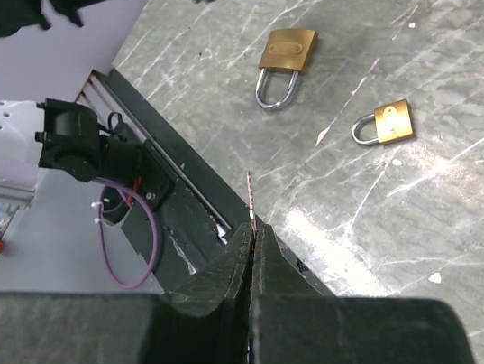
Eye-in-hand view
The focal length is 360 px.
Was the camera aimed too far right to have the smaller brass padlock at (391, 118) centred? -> no
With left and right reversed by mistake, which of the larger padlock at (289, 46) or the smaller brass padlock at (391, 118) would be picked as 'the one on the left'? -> the smaller brass padlock
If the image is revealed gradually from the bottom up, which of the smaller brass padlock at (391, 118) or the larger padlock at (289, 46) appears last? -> the larger padlock
